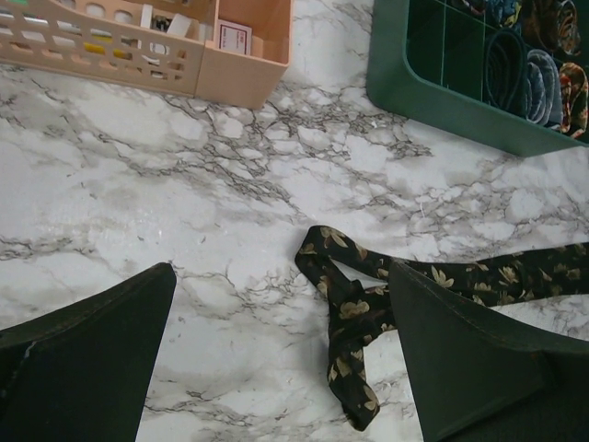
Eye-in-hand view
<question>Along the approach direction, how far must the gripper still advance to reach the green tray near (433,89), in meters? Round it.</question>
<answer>About 0.26 meters.</answer>
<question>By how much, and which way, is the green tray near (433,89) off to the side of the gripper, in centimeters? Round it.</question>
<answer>Right 15 centimeters.</answer>
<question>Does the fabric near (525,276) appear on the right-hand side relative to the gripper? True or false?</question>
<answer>True.</answer>
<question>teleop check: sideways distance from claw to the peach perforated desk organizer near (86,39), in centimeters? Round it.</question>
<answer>Left 15 centimeters.</answer>
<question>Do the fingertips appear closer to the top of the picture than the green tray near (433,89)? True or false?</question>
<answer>False.</answer>
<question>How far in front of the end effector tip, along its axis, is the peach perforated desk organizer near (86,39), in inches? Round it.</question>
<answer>About 8 inches.</answer>
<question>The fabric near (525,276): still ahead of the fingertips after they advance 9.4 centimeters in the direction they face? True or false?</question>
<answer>True.</answer>
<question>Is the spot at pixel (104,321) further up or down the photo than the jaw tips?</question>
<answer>Down.</answer>
